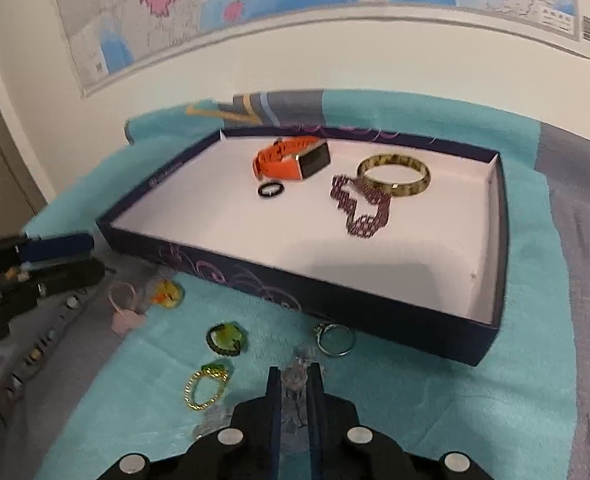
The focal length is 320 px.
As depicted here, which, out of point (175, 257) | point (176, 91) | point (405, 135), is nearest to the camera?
point (175, 257)

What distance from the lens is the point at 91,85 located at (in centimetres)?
56.8

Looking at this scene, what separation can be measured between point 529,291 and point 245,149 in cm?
30.3

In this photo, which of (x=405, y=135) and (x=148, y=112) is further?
(x=148, y=112)

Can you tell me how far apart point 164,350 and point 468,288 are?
176mm

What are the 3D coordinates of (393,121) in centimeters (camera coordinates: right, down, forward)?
(11.0, -13.8, 33.2)

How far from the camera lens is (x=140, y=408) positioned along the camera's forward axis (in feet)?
0.436

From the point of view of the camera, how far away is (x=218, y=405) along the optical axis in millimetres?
130

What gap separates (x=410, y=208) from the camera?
21.8cm

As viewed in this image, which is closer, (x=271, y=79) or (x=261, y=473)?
(x=261, y=473)

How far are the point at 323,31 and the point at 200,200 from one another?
9.93 inches

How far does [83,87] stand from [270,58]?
54.5cm

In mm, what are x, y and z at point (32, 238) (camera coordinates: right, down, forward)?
(-191, -12, 173)

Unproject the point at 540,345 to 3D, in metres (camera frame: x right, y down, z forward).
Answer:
(0.127, 0.047, 0.119)

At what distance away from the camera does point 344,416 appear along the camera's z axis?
0.263 feet

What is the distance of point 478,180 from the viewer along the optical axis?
237 mm

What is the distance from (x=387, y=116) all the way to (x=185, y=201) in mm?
236

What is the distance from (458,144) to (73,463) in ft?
1.154

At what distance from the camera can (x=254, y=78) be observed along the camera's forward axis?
1.332 ft

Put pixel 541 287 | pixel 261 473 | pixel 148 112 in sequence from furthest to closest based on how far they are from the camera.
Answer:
pixel 148 112
pixel 541 287
pixel 261 473

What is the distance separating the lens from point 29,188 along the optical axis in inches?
40.56

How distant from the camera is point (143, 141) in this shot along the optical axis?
538 mm

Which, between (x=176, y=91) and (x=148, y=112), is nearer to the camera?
(x=176, y=91)
